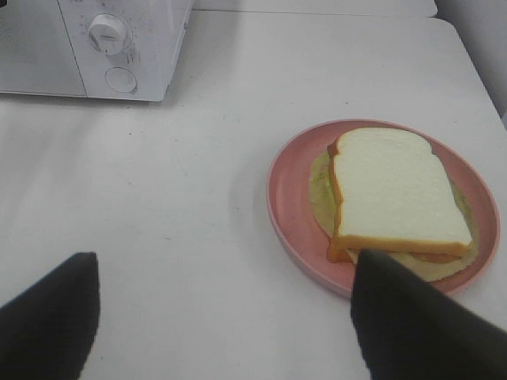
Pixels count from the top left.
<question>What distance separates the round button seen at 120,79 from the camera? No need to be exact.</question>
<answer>The depth is 51 cm.</answer>
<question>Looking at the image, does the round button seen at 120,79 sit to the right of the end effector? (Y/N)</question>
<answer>N</answer>
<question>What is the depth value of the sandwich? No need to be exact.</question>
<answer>That's 39 cm.</answer>
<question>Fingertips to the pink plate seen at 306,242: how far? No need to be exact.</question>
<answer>Close to 30 cm.</answer>
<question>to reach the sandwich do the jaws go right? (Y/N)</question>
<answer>Y</answer>
